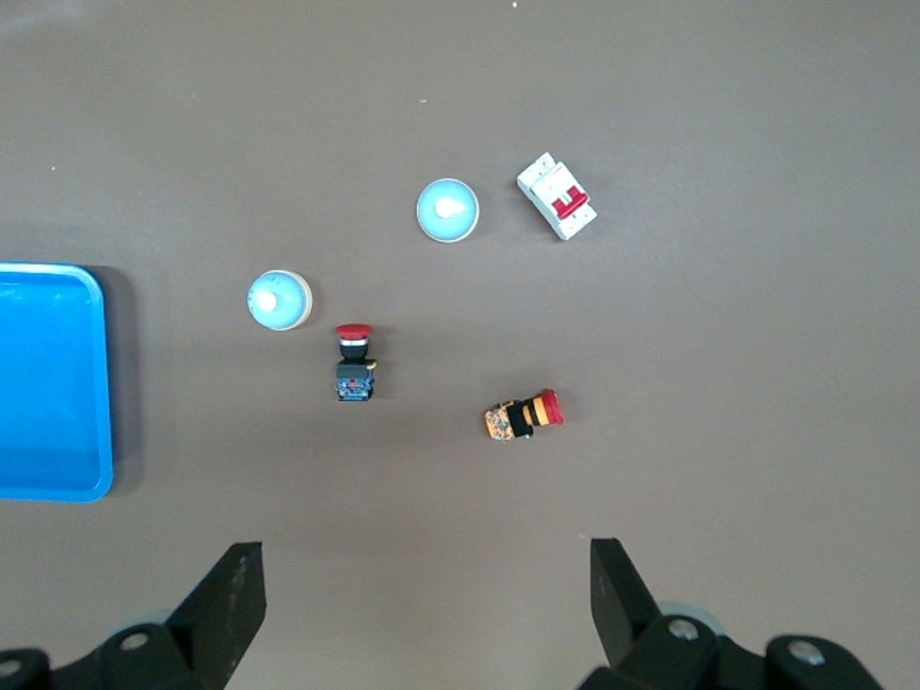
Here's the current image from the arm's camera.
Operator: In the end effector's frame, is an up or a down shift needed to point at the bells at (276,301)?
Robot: up
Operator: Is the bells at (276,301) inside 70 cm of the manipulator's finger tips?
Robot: yes
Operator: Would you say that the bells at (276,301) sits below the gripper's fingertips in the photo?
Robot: no
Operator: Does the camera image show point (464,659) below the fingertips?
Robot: yes
